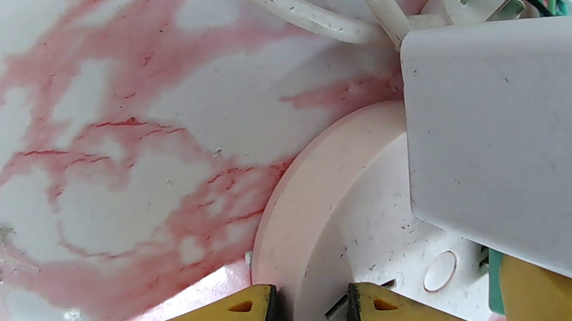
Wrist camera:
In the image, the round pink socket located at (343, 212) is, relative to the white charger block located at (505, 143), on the left.
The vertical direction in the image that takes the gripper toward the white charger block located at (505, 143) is up.
